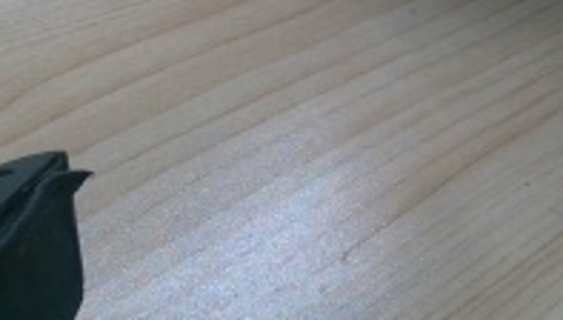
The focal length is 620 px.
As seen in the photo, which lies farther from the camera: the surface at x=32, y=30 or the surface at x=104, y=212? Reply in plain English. The surface at x=32, y=30, I'd say.
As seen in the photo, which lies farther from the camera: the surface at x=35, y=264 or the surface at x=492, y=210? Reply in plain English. The surface at x=492, y=210, I'd say.
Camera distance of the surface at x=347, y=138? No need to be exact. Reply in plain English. About 6 inches from the camera.
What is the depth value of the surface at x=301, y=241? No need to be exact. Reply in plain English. Its depth is about 5 inches.
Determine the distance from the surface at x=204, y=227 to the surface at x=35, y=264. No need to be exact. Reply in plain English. Approximately 2 inches.
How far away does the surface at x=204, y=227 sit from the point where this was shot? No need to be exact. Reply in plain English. Looks like 5 inches.
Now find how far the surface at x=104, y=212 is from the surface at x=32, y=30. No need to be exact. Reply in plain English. 2 inches
